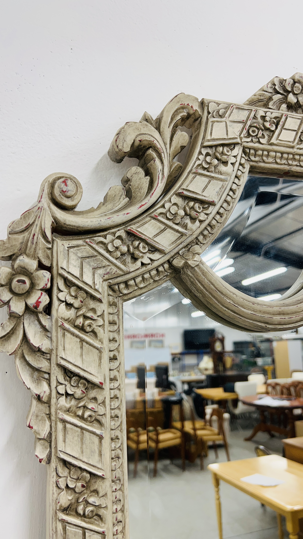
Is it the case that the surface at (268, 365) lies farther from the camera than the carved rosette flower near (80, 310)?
yep

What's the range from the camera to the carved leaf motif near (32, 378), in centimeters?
Somewhere near 72.7 centimeters.

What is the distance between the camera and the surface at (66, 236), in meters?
0.796 meters.

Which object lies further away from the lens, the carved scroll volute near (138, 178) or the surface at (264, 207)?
The surface at (264, 207) is deeper.

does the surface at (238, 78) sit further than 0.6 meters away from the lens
yep

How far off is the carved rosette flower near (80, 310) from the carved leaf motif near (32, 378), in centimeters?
Roughly 14.3 centimeters.

